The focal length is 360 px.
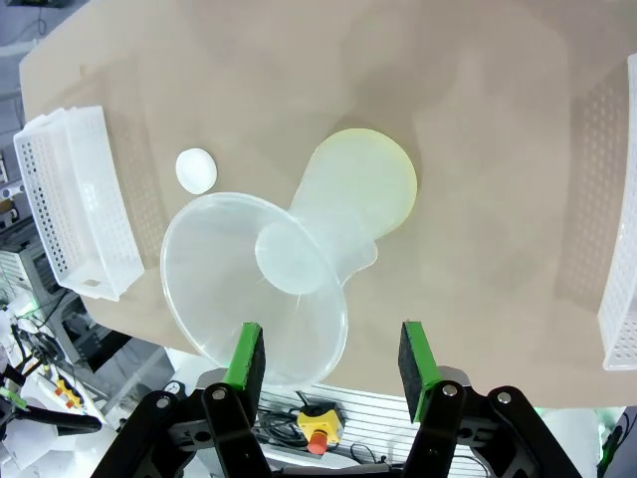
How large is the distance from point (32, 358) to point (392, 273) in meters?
2.009

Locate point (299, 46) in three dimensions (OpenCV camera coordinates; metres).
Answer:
(-0.020, -0.188, 0.310)

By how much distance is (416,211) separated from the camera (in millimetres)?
340

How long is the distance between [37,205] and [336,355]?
2.046 ft

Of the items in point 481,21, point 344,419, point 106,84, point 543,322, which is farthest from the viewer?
point 344,419

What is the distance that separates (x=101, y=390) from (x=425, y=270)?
1.954m

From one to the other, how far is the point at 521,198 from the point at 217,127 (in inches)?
12.67

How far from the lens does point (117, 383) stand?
2527 mm

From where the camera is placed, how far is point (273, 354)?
0.187 meters

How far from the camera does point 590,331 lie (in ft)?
1.027

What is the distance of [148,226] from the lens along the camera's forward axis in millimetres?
485

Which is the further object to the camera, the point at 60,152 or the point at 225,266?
the point at 60,152

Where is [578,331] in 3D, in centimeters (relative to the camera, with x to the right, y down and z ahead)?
(28.5, 9.6, 31.9)

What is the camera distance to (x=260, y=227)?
198 mm

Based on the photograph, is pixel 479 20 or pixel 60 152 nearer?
pixel 479 20

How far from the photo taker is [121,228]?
485 millimetres

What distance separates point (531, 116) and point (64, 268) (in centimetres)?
73.8

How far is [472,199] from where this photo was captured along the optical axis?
31.4cm

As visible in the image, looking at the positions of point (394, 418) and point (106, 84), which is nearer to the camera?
point (106, 84)

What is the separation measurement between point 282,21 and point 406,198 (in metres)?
0.209

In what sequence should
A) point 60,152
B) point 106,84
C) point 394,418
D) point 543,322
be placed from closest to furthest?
point 543,322
point 106,84
point 60,152
point 394,418

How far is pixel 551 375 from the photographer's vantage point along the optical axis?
0.352m

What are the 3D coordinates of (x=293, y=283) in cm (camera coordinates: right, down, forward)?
(-1.6, 2.3, 21.1)
